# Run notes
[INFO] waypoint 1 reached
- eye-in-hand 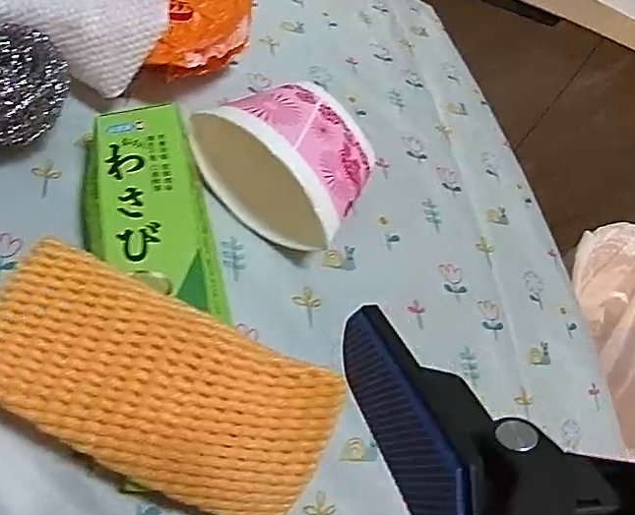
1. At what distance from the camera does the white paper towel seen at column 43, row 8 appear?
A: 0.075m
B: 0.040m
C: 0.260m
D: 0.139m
C
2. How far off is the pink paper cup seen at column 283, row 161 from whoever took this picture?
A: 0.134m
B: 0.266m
B
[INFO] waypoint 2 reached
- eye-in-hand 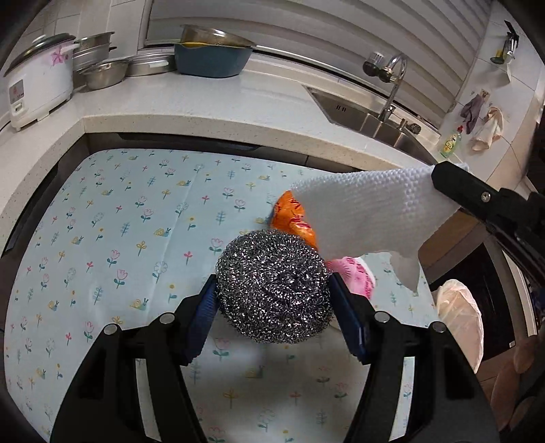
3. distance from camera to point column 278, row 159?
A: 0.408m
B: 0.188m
A
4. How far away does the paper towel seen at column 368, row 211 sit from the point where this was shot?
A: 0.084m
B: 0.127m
B
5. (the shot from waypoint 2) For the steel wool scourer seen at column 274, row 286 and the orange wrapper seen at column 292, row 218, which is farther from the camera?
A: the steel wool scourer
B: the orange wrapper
B
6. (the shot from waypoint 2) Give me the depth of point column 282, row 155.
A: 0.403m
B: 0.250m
A
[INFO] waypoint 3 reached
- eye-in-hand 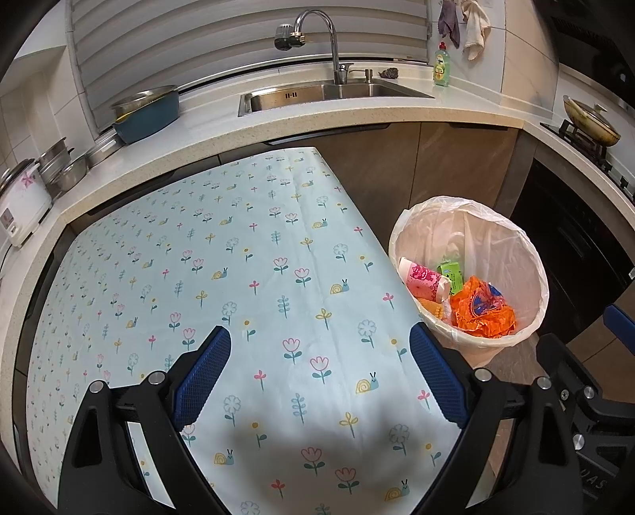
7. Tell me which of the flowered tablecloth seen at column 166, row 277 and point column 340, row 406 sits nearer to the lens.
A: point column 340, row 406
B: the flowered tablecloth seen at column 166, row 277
A
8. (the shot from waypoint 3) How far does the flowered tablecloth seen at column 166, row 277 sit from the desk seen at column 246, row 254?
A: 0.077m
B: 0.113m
B
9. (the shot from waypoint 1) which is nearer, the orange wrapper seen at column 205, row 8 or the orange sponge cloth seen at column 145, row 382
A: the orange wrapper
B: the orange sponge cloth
B
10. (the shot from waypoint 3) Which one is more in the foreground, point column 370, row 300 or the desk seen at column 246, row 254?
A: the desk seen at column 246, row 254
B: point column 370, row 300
B
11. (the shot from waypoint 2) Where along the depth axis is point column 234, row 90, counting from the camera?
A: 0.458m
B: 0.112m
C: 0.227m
A
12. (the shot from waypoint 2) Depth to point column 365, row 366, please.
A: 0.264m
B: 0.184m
B
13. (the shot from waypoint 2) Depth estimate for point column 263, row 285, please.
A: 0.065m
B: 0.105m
B
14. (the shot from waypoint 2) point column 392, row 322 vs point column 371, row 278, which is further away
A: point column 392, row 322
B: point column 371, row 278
B
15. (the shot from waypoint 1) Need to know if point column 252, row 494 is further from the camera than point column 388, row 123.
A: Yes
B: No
B
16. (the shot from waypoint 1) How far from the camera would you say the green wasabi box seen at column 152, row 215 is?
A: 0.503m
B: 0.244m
B
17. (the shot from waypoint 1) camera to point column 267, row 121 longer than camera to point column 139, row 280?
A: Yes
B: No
A
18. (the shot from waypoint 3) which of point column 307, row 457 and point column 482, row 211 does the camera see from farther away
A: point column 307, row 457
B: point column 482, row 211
B
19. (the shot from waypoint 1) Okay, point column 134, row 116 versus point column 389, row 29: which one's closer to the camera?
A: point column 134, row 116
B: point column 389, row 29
A
